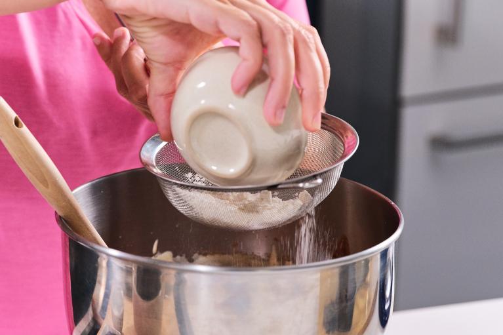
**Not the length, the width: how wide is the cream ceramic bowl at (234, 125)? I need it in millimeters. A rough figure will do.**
It measures about 94 millimetres.

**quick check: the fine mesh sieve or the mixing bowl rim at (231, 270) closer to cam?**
The mixing bowl rim is the nearer one.

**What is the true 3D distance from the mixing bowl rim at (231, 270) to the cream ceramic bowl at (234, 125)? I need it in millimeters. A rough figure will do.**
My estimate is 112 millimetres.

